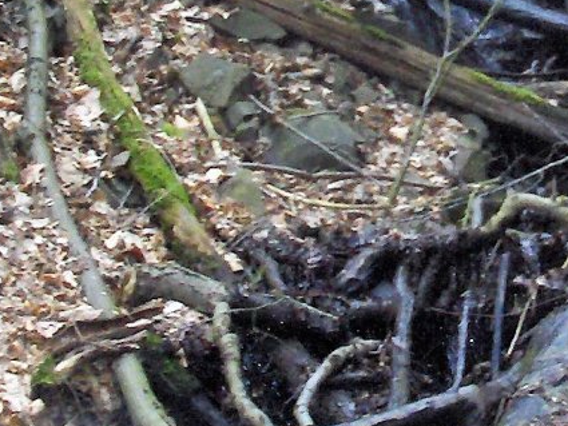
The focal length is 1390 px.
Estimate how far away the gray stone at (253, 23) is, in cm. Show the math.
Opposite edges: (213, 17), (285, 39)
True span ~ 42.6 cm
Span in the image = sqrt((285 - 213)**2 + (39 - 17)**2) = 75 px
Depth = focal length * true span / span in the image = 1390 * 42.6 / 75 = 789.5 cm
